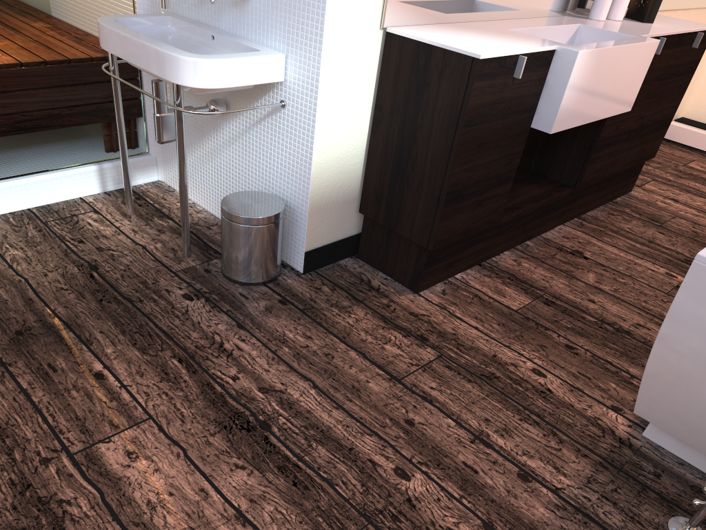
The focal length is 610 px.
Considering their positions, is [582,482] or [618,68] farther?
[618,68]

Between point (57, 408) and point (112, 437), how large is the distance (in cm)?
18

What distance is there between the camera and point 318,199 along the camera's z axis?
83.5 inches

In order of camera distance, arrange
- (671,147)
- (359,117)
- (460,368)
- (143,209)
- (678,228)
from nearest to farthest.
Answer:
1. (460,368)
2. (359,117)
3. (143,209)
4. (678,228)
5. (671,147)

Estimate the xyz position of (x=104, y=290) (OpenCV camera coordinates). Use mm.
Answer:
(-837, 2, 2057)

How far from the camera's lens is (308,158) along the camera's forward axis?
2.01 meters

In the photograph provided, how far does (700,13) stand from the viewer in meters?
3.62

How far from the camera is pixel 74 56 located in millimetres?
2327

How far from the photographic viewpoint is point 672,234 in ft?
9.63

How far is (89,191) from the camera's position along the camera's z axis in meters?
2.62

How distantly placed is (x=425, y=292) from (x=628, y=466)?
2.97 feet

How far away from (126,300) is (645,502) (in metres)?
1.65

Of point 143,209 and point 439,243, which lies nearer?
point 439,243

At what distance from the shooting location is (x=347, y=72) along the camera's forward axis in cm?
191

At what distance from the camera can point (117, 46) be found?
77.3 inches

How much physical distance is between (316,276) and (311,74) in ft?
2.40

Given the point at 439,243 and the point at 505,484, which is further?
the point at 439,243

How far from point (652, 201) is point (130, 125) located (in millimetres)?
2647

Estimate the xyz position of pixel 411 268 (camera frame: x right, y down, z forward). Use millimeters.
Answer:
(215, -75, 2224)

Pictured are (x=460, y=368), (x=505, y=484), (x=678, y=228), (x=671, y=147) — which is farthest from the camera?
(x=671, y=147)

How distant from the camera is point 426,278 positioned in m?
2.23

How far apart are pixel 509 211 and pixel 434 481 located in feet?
4.18

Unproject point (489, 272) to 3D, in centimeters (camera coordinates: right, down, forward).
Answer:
(54, -7, 244)
